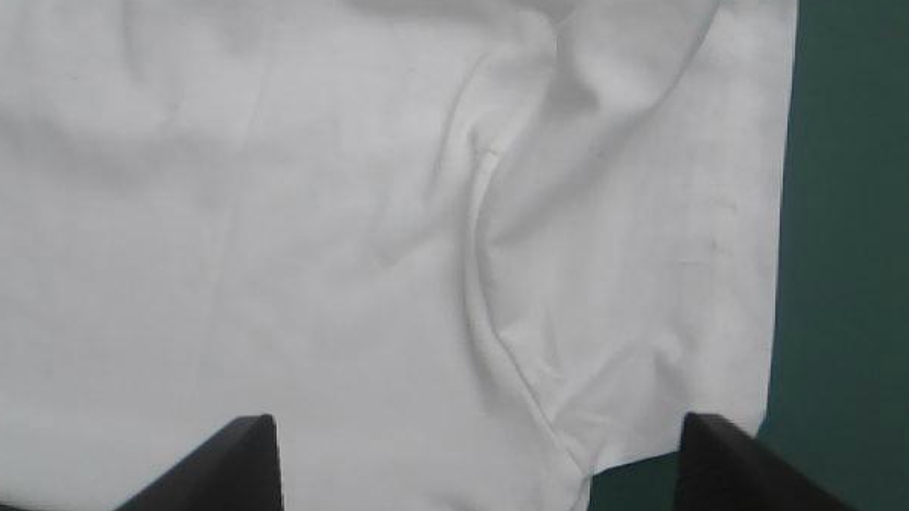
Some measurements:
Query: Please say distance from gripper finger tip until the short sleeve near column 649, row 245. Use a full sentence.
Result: Measured from the fingertips, the short sleeve near column 649, row 245 is 17.3 centimeters away.
